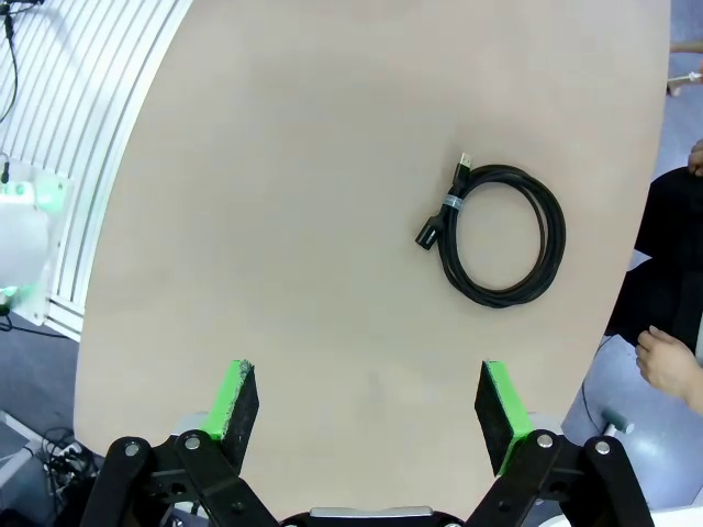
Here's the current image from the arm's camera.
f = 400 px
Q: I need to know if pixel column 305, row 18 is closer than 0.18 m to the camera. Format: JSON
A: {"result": false}
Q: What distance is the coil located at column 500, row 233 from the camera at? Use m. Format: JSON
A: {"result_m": 0.400}
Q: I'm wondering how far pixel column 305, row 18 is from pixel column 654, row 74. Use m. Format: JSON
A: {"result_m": 0.473}
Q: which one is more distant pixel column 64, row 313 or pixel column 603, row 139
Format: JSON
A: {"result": "pixel column 64, row 313"}
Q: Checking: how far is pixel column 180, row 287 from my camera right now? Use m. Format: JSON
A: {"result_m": 0.380}
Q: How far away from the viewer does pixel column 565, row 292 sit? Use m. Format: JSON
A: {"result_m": 0.418}
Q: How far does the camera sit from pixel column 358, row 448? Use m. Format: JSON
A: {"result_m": 0.424}
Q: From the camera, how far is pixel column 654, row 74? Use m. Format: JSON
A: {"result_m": 0.388}
